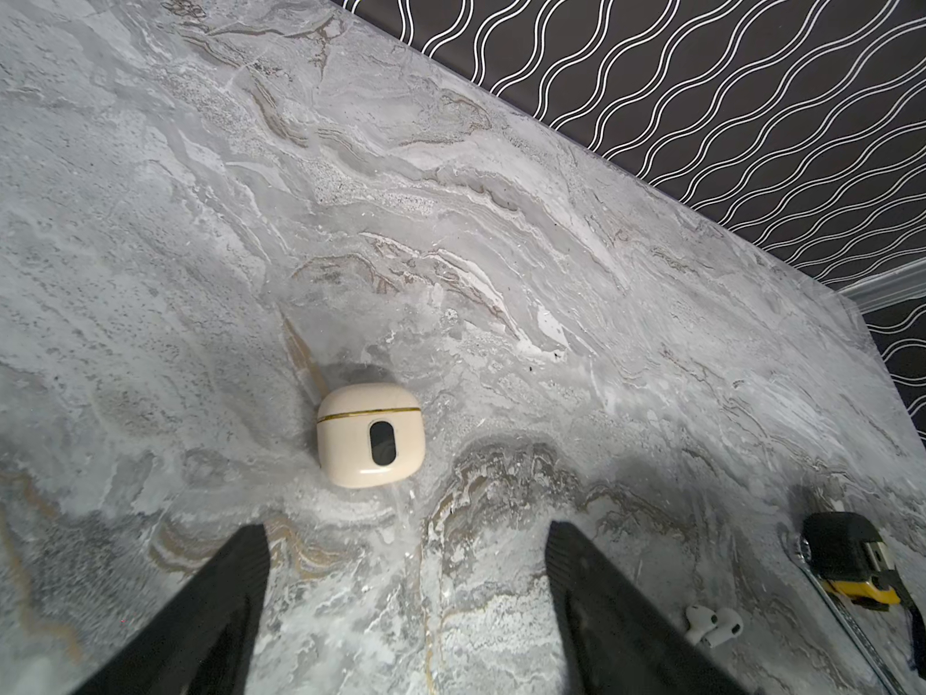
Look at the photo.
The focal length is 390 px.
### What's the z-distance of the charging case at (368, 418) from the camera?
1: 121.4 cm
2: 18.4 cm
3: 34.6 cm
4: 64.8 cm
2

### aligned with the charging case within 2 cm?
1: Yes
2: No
2

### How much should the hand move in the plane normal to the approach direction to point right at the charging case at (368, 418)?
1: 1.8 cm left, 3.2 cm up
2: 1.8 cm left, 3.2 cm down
2

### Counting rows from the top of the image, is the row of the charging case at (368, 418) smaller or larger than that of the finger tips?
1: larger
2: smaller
2

